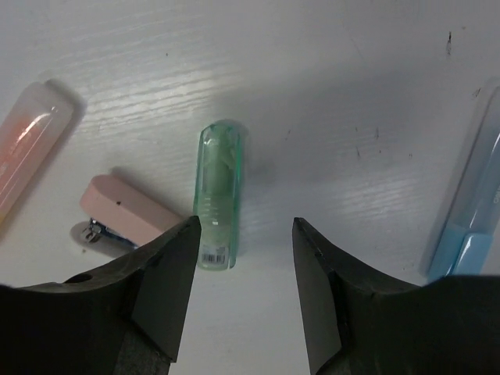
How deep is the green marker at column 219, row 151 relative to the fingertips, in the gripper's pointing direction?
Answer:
3.2 cm.
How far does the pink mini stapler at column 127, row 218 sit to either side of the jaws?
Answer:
Left 5.9 cm.
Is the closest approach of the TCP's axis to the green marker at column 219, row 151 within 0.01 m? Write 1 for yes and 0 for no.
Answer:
0
